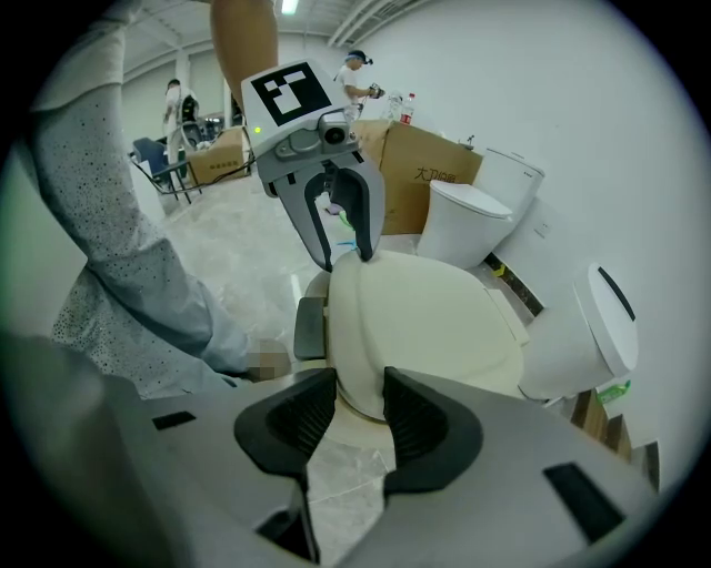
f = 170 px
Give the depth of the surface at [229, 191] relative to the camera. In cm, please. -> Around 135.9 cm.
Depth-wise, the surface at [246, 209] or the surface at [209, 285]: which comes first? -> Going with the surface at [209, 285].
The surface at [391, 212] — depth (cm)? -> Depth: 98.6 cm.
